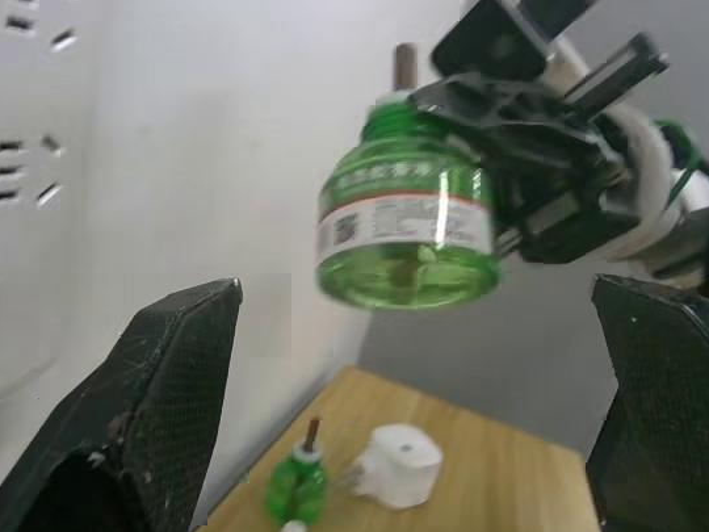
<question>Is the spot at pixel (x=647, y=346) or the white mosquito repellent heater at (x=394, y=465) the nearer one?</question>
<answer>The spot at pixel (x=647, y=346).</answer>
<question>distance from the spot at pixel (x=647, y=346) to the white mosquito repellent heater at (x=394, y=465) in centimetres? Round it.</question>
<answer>31cm.</answer>
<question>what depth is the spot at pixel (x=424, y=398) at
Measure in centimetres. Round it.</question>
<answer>54cm.</answer>
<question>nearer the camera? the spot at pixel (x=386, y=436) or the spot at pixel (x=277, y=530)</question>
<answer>The spot at pixel (x=277, y=530).</answer>
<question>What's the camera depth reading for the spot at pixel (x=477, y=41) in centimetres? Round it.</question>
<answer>19cm.</answer>
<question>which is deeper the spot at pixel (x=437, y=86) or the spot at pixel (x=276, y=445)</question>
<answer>The spot at pixel (x=276, y=445).</answer>
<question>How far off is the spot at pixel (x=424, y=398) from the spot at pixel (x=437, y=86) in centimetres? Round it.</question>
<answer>45cm.</answer>
